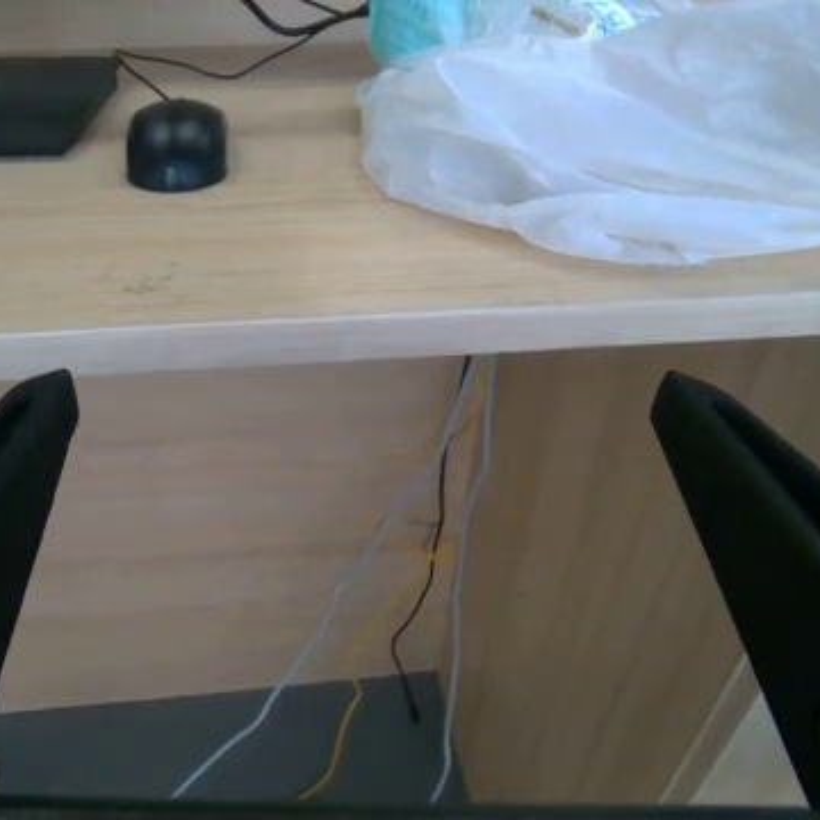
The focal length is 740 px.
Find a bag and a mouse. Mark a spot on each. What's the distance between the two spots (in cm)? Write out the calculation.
Bag: at (739, 128), depth ≈ 27.1 cm
Mouse: at (176, 126), depth ≈ 36.5 cm
Difference across the image ≈ 23.1 cm
Depth difference = 36.5 - 27.1 = 9.4 cm
Straight-line distance = √(difference across the image² + depth difference²) = √(23.1² + 9.4²) = 24.9 cm
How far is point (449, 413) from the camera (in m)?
0.873
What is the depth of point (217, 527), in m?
0.968
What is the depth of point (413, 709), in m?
1.142
